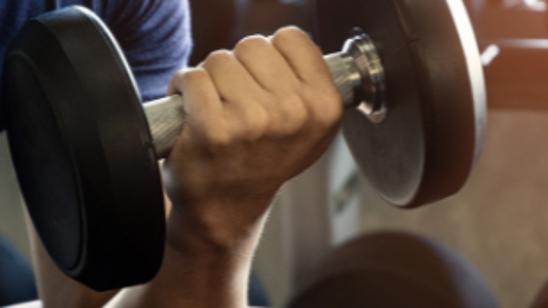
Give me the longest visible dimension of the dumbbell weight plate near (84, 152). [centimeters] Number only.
16.5

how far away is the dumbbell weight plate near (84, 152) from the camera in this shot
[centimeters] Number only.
108.8

